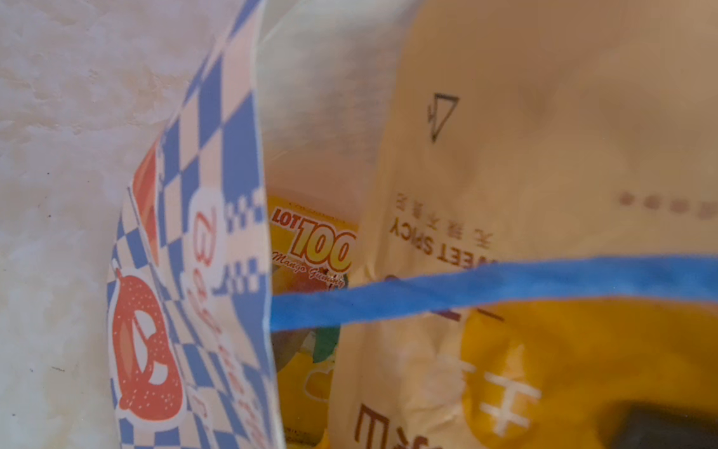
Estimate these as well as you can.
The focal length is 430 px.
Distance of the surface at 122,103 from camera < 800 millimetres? yes
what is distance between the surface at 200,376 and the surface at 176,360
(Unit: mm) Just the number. 27
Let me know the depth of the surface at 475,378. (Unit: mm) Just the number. 117
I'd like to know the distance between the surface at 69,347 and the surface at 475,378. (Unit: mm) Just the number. 273
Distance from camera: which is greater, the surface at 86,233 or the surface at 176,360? surface at 86,233
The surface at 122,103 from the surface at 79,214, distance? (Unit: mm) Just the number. 100
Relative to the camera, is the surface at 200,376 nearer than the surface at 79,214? yes
